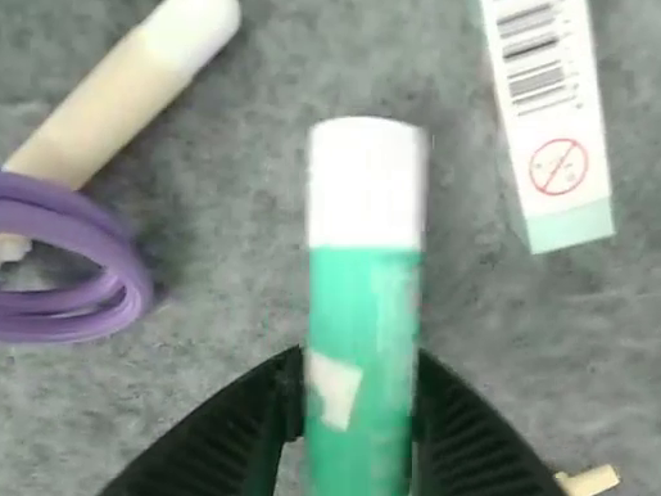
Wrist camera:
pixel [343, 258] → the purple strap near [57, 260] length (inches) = 2.7
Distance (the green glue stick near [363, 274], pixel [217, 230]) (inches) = 1.6
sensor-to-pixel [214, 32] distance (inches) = 4.3
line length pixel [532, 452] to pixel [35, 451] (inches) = 5.0
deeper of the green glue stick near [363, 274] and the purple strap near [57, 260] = purple strap
